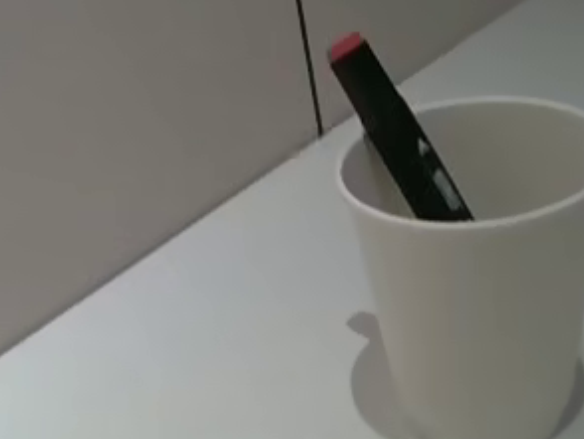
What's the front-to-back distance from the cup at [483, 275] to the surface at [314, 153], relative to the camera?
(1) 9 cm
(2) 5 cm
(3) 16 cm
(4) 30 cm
(4)
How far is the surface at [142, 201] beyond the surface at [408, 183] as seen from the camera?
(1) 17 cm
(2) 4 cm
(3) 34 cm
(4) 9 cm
(1)
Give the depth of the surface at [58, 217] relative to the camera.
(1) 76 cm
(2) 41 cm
(2)
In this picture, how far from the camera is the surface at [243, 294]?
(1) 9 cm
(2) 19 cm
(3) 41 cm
(3)
